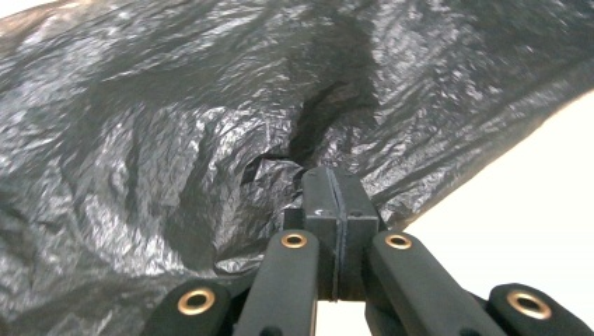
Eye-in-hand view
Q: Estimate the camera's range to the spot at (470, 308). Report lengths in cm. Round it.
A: Around 5cm
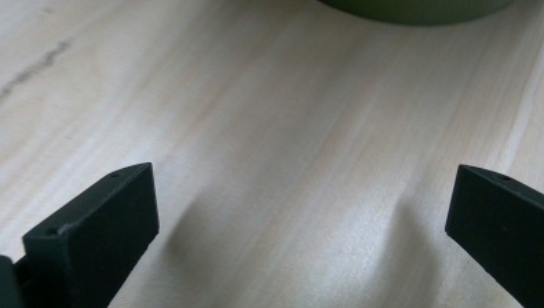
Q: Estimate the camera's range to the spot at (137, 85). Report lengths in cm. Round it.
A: Around 13cm
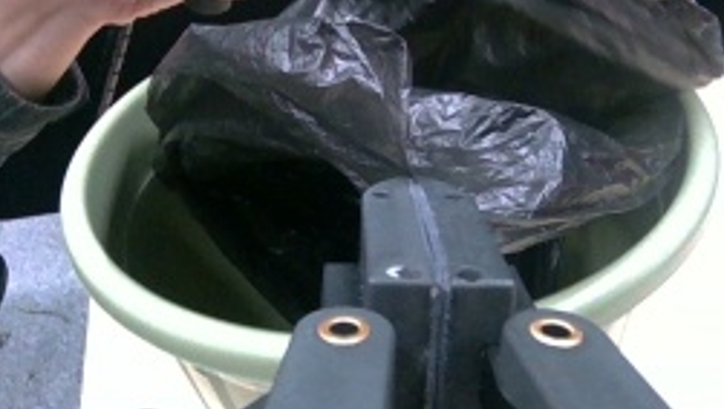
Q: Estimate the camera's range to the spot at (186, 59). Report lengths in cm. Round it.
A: Around 19cm
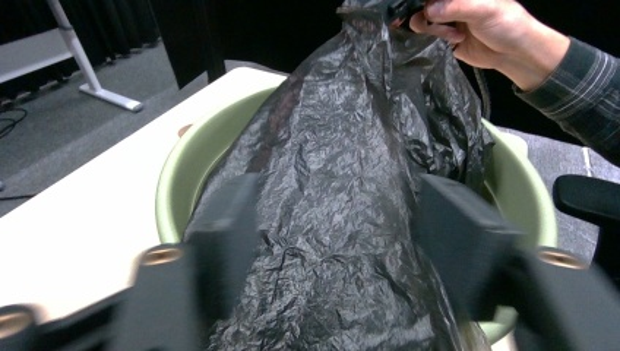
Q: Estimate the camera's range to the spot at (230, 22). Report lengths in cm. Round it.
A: Around 161cm
